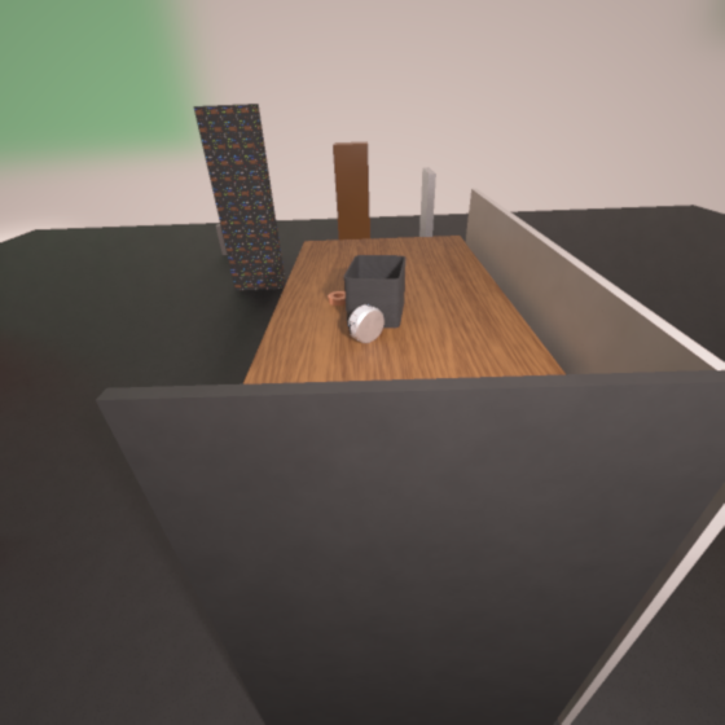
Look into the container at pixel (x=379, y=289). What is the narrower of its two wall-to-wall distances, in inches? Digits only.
5.1
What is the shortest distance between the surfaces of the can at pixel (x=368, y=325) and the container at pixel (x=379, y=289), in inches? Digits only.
0.9
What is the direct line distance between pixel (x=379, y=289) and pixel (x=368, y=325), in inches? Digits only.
3.9
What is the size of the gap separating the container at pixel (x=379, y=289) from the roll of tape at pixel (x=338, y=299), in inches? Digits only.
0.8
